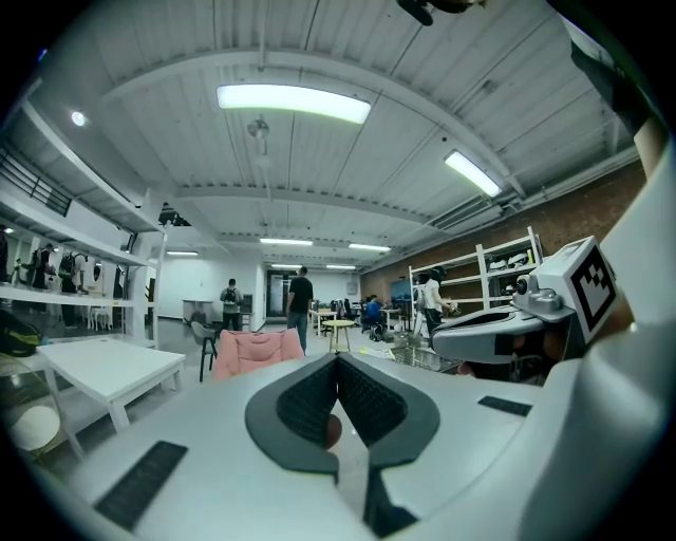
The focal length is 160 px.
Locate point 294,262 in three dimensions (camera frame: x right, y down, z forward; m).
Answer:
(-1.514, -0.358, 5.536)

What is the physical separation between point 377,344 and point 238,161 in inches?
181.59

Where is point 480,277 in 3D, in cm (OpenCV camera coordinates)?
(269.4, 8.8, 243.2)

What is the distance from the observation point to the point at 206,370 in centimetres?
191.1

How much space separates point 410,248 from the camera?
520.4 cm

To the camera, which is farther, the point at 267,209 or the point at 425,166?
the point at 267,209

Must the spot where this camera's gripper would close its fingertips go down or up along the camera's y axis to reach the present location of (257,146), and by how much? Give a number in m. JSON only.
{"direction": "up", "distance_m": 1.645}

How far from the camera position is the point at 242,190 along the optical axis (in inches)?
88.24

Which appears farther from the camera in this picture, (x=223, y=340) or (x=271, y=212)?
(x=271, y=212)

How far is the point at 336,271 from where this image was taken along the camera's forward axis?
223.31 inches

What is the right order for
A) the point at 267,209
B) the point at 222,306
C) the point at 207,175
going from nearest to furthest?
1. the point at 207,175
2. the point at 267,209
3. the point at 222,306

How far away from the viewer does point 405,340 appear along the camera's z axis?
3.41 meters

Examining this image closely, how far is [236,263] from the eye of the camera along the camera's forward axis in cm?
476.4

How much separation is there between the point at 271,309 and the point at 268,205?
12.784ft

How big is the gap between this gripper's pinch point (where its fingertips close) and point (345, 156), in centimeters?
239.9

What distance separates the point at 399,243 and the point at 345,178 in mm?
3418

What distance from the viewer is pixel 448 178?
2092 millimetres

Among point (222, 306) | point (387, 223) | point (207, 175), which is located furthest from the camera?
point (222, 306)

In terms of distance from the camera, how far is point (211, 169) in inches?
70.11

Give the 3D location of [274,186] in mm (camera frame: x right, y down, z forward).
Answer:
(-1052, -1445, 2391)

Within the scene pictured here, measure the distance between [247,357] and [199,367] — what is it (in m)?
2.08

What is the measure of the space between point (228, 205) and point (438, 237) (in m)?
5.36

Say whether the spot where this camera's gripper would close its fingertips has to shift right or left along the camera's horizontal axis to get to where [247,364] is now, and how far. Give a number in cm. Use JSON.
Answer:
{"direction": "left", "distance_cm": 70.6}

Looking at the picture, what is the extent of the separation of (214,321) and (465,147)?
6960 mm

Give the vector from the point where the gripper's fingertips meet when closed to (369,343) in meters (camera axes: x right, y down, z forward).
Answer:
(0.815, 1.778, 3.761)

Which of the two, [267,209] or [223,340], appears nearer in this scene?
[223,340]

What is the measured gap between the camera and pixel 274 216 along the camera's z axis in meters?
3.29
